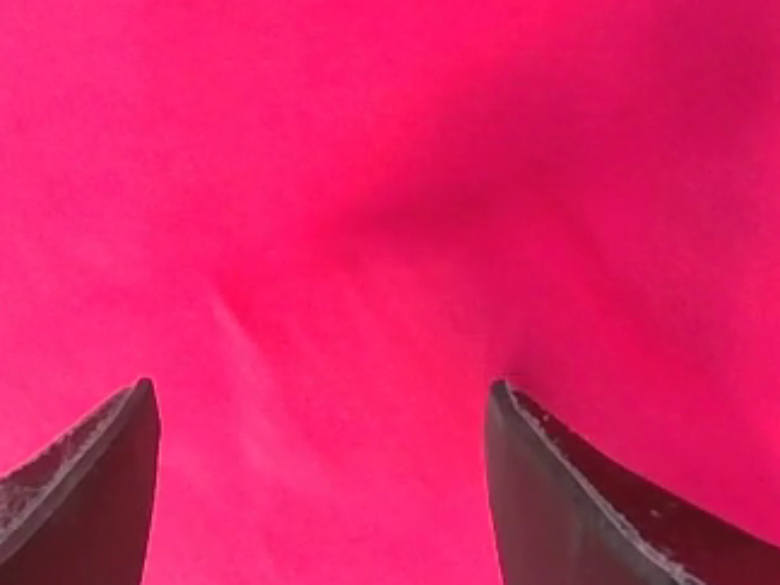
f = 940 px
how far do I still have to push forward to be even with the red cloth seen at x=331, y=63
Approx. 2.4 inches
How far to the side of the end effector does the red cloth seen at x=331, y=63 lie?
0.1 inches to the right
